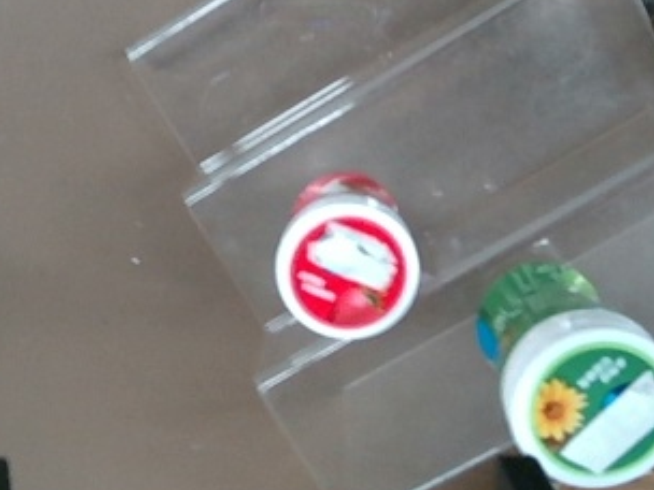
2 cm wide hole, the red bottle pass or not
a. No b. Yes
=> a. No
Estimate depth: the green gum.
a. 26 cm b. 12 cm c. 55 cm
=> a. 26 cm
